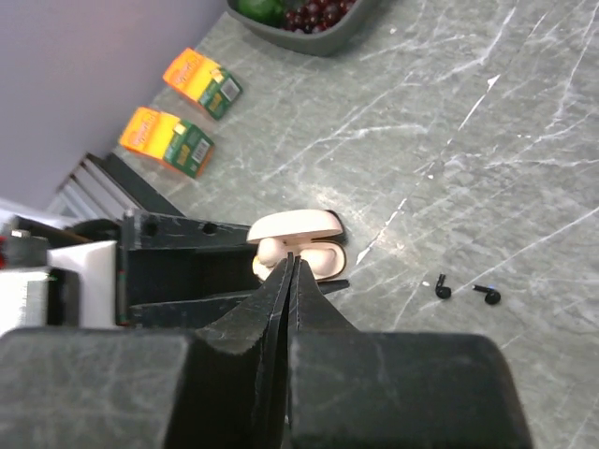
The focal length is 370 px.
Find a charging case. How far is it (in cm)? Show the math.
Location: (292, 231)
Endpoints: (258, 245), (340, 245)
Apparent size = 340 − 258 = 82 px
Physical size ≈ 4.6 cm
Distance = focal length × physical size ÷ apparent size = 370 × 4.6 ÷ 82 = 20.8 cm
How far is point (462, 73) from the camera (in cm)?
51.9
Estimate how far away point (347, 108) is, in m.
0.560
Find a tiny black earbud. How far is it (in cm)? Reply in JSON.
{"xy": [444, 292], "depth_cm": 43.8}
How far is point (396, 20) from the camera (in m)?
0.581
